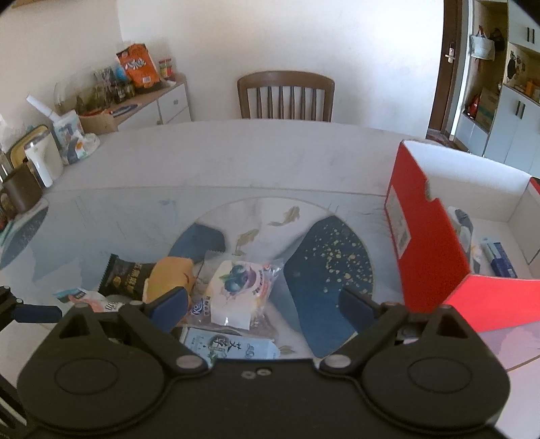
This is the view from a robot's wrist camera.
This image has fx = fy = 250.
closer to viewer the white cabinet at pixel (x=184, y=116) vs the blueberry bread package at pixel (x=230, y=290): the blueberry bread package
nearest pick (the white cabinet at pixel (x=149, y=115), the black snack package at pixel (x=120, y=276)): the black snack package
